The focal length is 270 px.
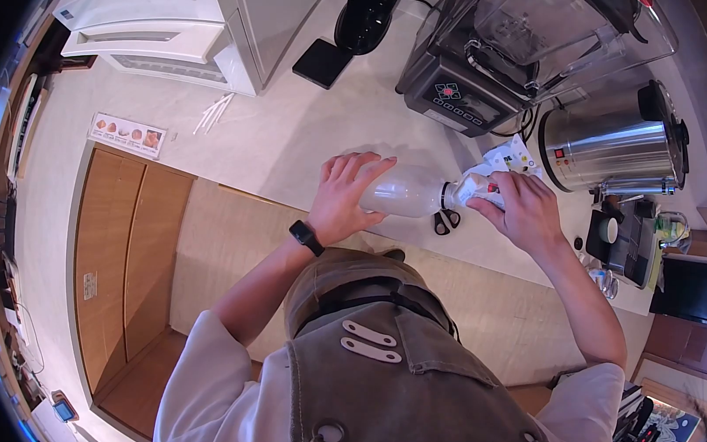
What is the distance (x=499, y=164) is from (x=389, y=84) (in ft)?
0.957

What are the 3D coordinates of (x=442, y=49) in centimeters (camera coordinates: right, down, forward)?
(12.9, -26.9, 34.0)

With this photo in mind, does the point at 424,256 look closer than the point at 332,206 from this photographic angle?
No

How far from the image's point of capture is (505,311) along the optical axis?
1623 millimetres

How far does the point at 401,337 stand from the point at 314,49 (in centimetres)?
59.6

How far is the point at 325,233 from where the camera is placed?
40.6 cm

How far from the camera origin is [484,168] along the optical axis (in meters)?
0.486

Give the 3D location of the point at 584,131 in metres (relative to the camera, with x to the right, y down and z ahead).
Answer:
(0.545, -0.225, 0.441)

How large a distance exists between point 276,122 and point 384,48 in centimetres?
30.0

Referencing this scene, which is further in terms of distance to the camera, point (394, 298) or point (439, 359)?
point (394, 298)

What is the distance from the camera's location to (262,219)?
1.370 meters

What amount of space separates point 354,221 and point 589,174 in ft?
2.031

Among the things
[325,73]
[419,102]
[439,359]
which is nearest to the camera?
[439,359]

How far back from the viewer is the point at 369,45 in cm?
52.2

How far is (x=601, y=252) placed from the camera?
2.100 ft

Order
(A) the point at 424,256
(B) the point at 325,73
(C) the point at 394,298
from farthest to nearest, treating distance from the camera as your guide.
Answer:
(A) the point at 424,256, (B) the point at 325,73, (C) the point at 394,298

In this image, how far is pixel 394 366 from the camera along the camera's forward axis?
233 mm

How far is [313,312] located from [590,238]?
2.929ft

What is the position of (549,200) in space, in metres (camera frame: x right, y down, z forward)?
(0.257, -0.029, 0.287)

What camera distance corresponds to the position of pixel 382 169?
1.290ft

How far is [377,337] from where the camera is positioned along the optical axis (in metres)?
0.281

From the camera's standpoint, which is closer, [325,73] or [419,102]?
[419,102]

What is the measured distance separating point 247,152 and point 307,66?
0.240 meters
